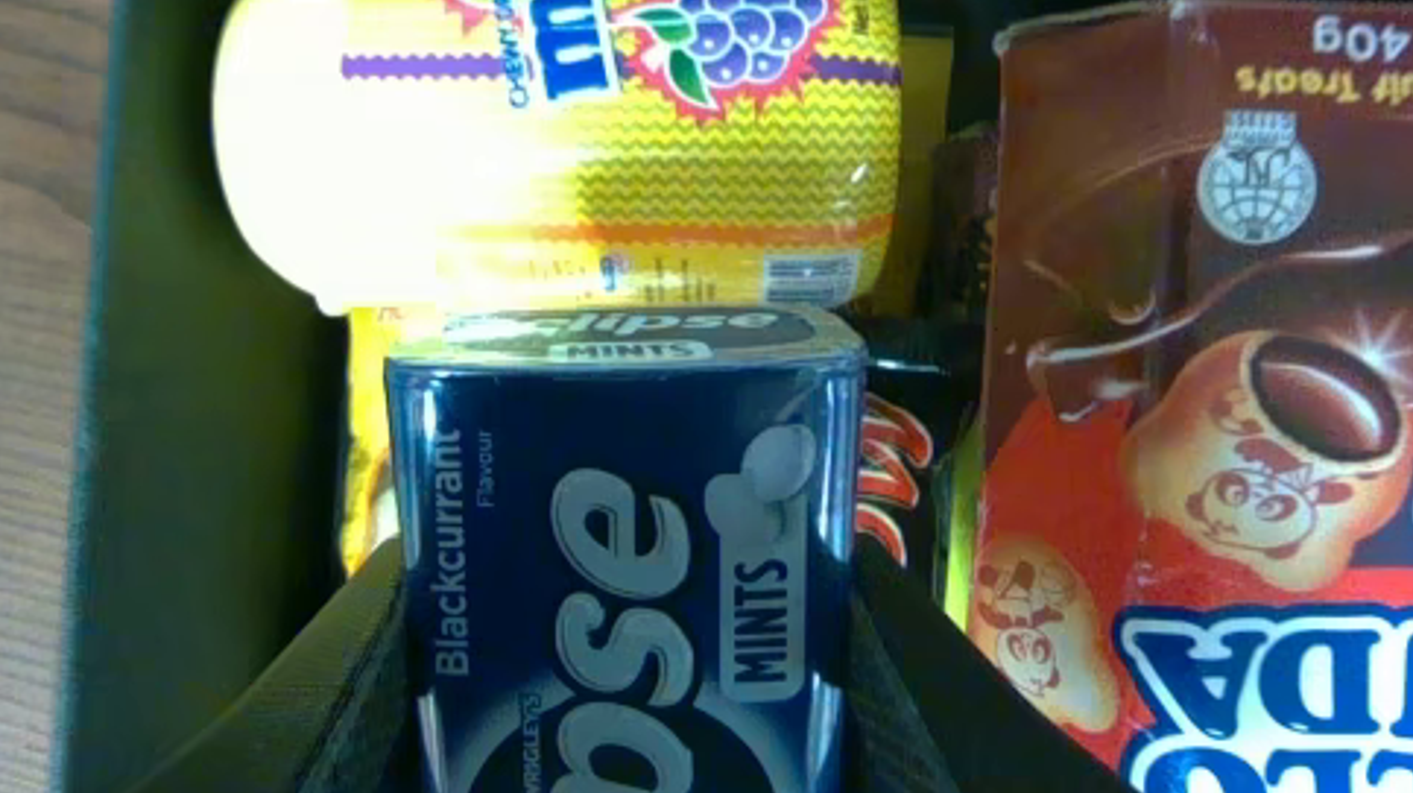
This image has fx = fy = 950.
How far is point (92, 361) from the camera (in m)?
0.117
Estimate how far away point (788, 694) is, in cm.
7.5
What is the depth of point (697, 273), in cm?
12.8
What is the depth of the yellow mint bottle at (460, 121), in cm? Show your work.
Real size ~ 9.1 cm
Edges: (214, 126), (896, 114)
Size in pixels = sqrt((896 - 214)**2 + (126 - 114)**2) = 682 px
Distance from the camera = focal length * real size / size in pixels = 950 * 9.1 / 682 = 12.7 cm
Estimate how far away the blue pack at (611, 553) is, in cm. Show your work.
Real size ~ 3.5 cm
Edges: (405, 553), (846, 553)
Size in pixels = 846 - 405 = 441 px
Distance from the camera = focal length * real size / size in pixels = 950 * 3.5 / 441 = 7.5 cm
